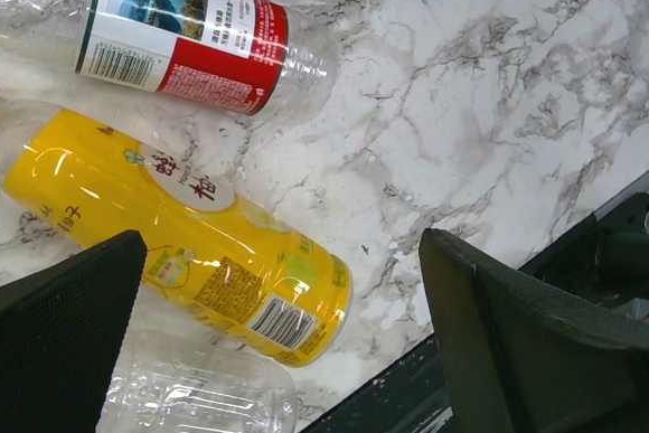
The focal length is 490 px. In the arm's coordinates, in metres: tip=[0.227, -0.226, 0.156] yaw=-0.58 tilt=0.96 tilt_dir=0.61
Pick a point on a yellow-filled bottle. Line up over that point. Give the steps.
Yellow-filled bottle: pixel (235, 266)
Where the gripper would land: (198, 216)
Error right in the image ≈ 0.017 m
Error up in the image ≈ -0.025 m
Image right, in the arm's axes = (cos(yaw), sin(yaw)) = (cos(-0.58), sin(-0.58)) = (0.836, -0.548)
Image up, in the arm's axes = (-sin(yaw), cos(yaw)) = (0.548, 0.836)
Move = error right · image right + error up · image up = 0.017 · (0.836, -0.548) + (-0.025) · (0.548, 0.836) = (0.001, -0.030) m
Goal = tip + move = (0.227, -0.226) + (0.001, -0.030) = (0.228, -0.256) m
Length of the move = √(0.001² + (-0.030)²) = 0.030 m
Lined up before moving (within 0.02 m)? 0.030 ≥ 0.02, so no
